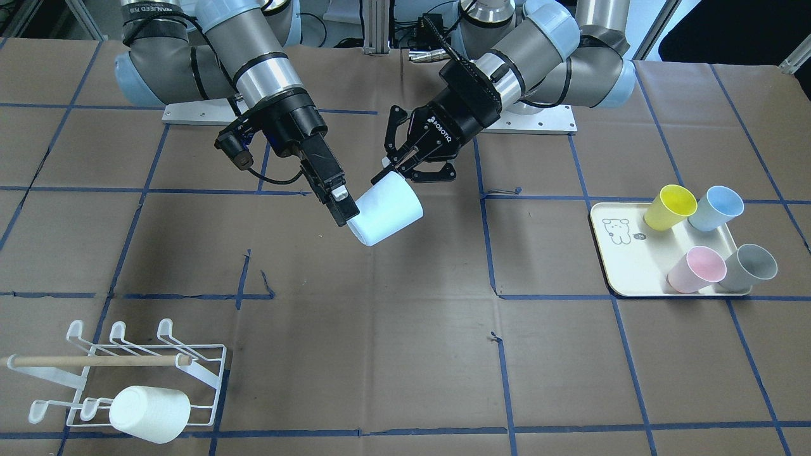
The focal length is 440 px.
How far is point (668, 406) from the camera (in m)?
0.78
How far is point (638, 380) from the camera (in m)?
0.80
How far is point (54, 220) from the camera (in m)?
0.91
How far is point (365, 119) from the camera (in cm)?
108.4
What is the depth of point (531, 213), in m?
0.97
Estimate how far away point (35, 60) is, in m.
1.13
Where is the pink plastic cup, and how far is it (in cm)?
(701, 268), 87.6 cm
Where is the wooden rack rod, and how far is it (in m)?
(176, 359), 0.608 m
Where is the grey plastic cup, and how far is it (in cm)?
(752, 263), 87.6 cm
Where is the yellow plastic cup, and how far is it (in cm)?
(675, 204), 93.8 cm
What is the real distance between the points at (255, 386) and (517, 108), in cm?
84.5
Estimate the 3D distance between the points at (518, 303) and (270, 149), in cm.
64.9
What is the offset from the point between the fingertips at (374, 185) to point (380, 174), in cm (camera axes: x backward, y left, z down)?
1.1, -0.8, -1.3
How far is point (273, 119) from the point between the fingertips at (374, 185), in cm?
15.2
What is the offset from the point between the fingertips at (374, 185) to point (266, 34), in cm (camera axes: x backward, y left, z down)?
5.4, 12.9, -17.9
